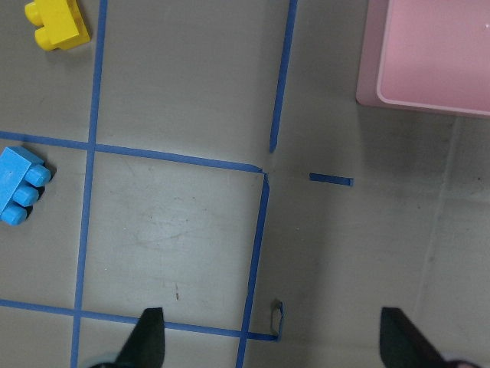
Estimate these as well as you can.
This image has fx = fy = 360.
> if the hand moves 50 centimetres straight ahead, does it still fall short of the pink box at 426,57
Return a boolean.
False
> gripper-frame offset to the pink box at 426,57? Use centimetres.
right by 21.9; up by 18.9; forward by 32.7
